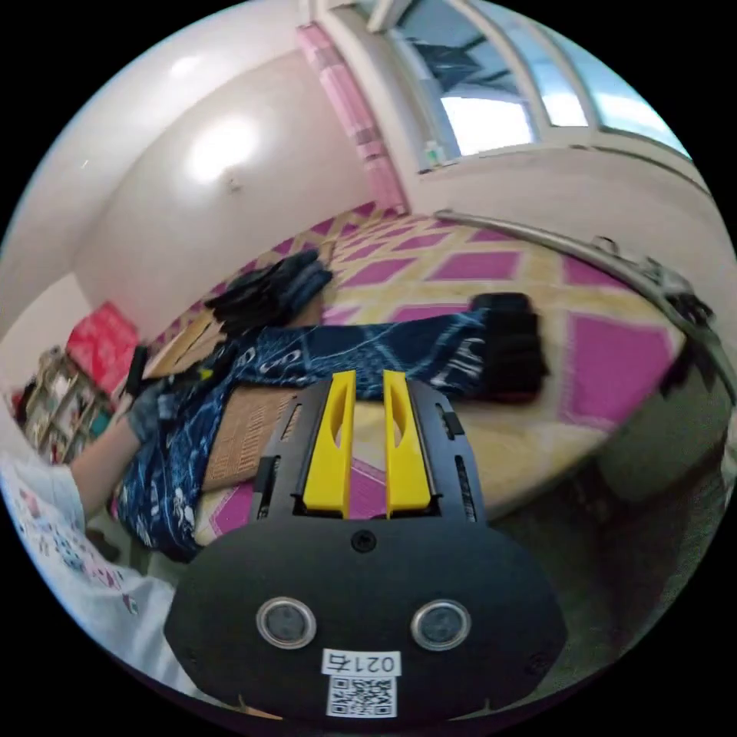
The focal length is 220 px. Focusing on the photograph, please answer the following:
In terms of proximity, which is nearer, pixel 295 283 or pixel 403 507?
pixel 403 507

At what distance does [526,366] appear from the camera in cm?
20.8

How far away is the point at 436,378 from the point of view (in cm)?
27.4

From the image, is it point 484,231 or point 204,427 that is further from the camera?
point 484,231

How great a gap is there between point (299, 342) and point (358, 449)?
13.09 inches

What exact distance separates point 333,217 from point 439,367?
2103mm

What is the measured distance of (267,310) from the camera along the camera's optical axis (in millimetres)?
598

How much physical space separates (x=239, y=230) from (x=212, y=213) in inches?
14.58

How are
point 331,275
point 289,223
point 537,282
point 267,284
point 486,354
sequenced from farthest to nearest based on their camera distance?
point 289,223, point 331,275, point 267,284, point 537,282, point 486,354

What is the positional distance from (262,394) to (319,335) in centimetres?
18.4

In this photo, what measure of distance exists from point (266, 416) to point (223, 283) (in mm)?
2246

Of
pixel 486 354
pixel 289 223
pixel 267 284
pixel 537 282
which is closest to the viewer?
pixel 486 354

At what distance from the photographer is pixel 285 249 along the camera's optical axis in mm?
1845

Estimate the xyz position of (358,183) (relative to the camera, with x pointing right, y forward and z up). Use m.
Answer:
(-0.122, 1.548, 1.771)

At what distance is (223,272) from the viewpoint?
1.848 metres

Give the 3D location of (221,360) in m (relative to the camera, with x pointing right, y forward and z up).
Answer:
(-0.481, 0.601, 0.046)

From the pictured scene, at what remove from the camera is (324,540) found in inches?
1.75

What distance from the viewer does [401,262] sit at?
699mm

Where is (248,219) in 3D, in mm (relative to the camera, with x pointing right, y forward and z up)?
(-1178, 1571, 1480)

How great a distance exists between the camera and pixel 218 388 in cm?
50.3

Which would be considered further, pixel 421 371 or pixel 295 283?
pixel 295 283

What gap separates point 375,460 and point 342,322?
36.9cm

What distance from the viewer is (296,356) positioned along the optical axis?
463mm
